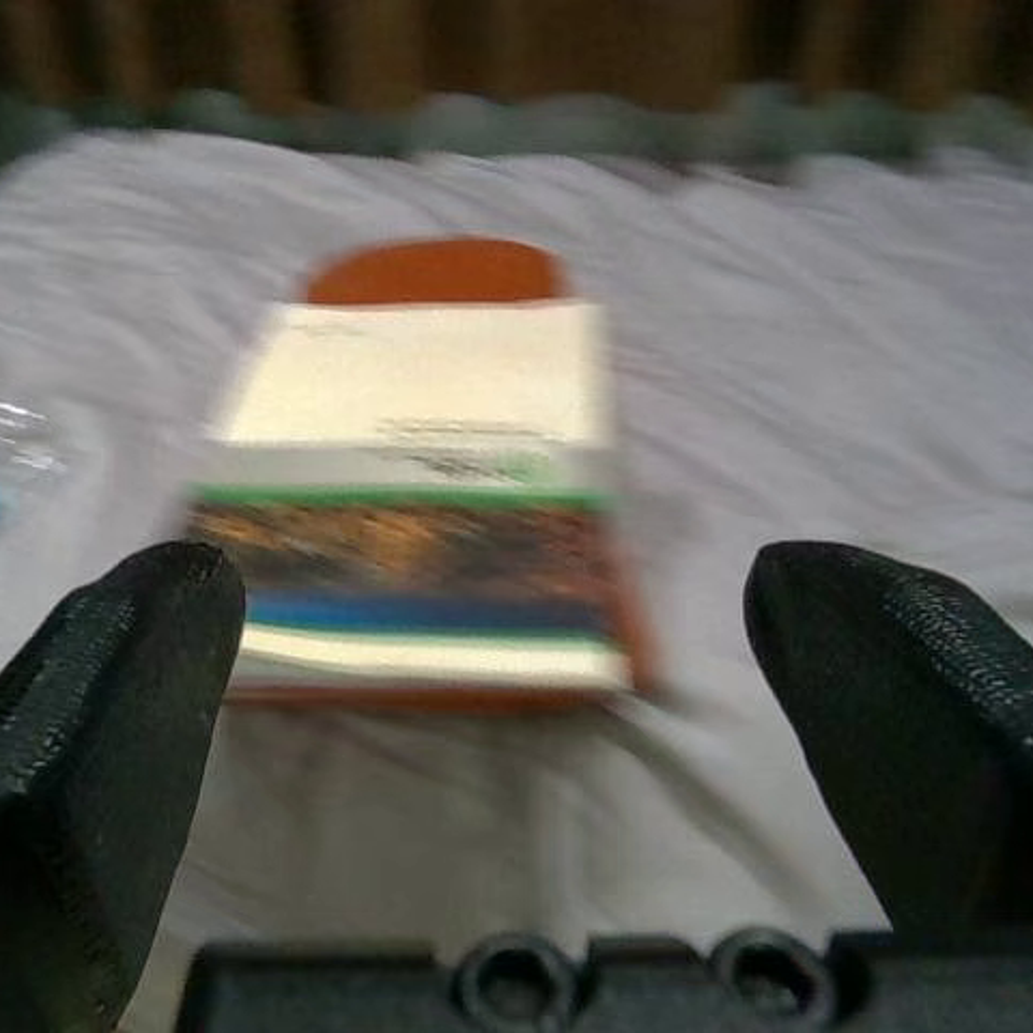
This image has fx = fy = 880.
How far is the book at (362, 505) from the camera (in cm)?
40.5
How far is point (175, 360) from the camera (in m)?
0.732
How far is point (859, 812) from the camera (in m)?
0.082
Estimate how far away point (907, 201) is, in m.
0.953
